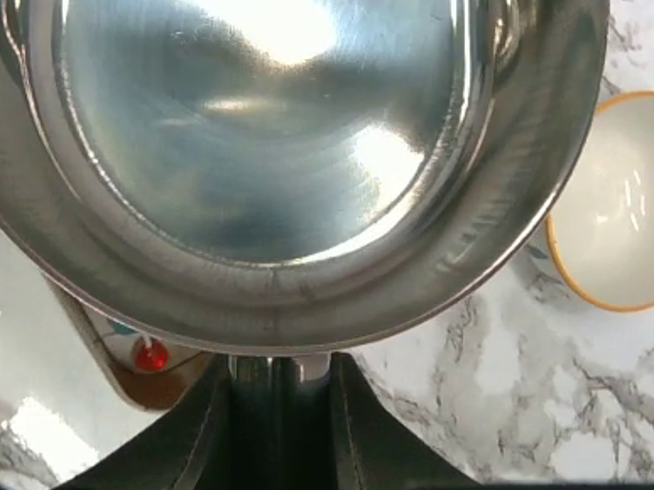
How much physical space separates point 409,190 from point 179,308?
52mm

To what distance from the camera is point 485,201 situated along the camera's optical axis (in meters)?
0.133

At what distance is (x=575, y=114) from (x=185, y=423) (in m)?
0.094

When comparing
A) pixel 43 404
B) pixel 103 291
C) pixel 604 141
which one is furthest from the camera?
pixel 604 141

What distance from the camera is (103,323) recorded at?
306 mm

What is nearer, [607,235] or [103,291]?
[103,291]

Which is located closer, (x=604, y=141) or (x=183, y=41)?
(x=183, y=41)

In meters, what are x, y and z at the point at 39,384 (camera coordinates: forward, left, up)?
(0.303, 0.134, -0.065)

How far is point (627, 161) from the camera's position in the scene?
14.80 inches

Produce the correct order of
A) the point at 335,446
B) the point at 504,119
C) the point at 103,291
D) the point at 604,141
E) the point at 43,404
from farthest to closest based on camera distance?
the point at 604,141 → the point at 43,404 → the point at 504,119 → the point at 103,291 → the point at 335,446

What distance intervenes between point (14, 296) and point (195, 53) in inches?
8.24

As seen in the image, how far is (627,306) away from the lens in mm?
347

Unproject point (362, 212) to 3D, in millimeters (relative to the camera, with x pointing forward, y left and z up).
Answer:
(134, -7, 6)

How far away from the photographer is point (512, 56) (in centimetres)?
14.0

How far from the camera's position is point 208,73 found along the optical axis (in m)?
0.131

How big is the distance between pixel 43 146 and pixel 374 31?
69mm

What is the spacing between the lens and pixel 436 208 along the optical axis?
0.136 m

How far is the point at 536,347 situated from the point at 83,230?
328mm

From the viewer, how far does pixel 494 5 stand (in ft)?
0.461

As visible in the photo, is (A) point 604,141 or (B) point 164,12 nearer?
(B) point 164,12

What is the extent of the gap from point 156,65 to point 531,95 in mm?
75

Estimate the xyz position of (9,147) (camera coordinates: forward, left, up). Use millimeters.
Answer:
(116, 56, 17)

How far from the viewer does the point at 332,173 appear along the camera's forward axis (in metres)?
0.134
